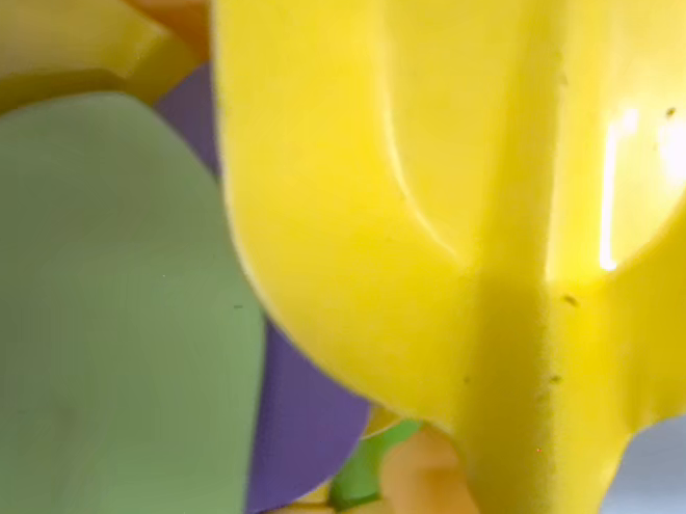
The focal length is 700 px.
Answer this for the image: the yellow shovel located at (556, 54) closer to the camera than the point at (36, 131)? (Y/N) Y
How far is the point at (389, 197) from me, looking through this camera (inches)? Approximately 3.6 inches.
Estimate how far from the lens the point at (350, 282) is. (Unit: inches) I'd estimate 3.5 inches.
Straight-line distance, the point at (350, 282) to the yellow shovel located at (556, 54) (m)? About 0.037 metres apart.
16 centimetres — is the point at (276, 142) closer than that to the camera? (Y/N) Y
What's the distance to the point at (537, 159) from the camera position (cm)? Roughly 8.7 centimetres from the viewpoint.
